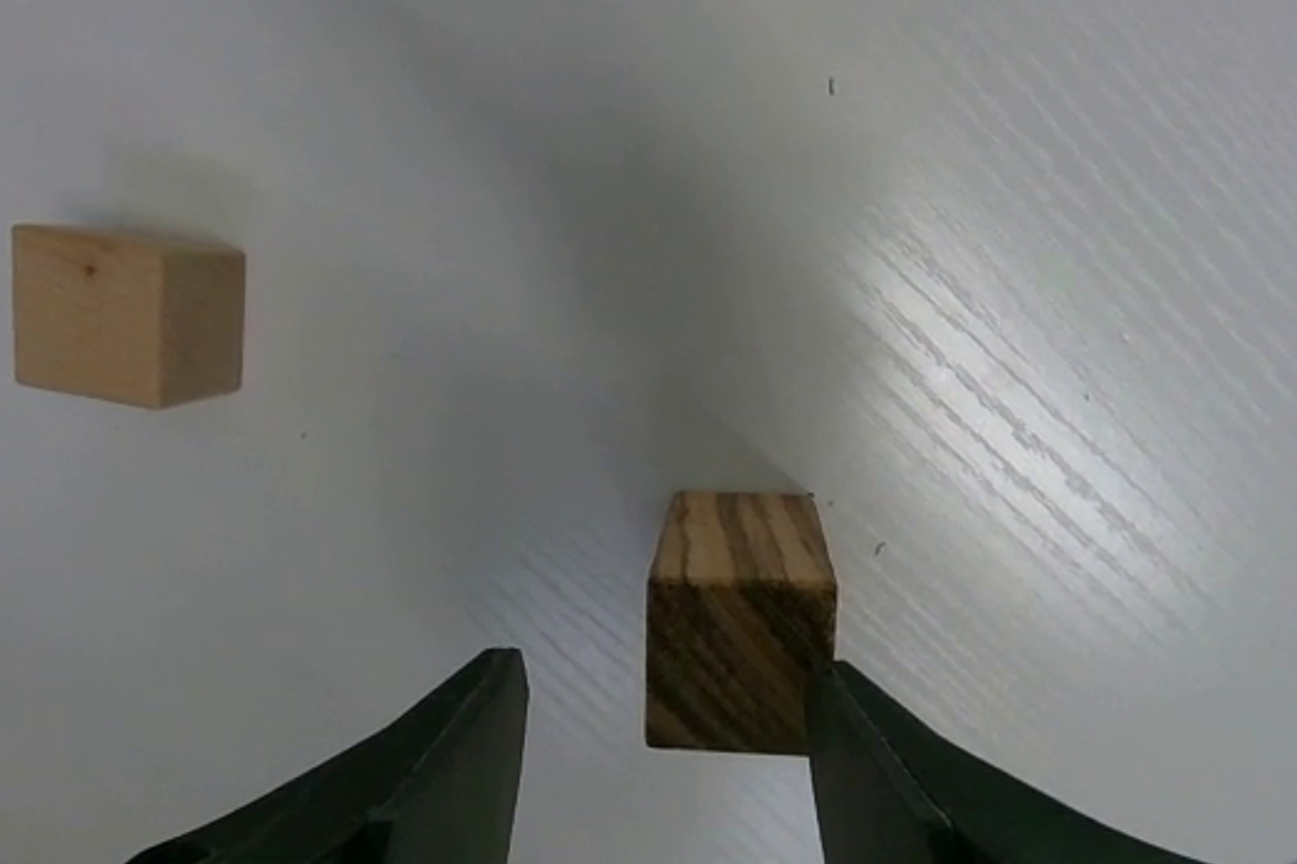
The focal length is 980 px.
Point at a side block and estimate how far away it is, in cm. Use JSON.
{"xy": [124, 318], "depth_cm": 17.7}
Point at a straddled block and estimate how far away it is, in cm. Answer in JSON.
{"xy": [741, 625], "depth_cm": 14.7}
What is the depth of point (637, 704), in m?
0.22
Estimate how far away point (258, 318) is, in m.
0.20
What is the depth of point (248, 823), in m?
0.08
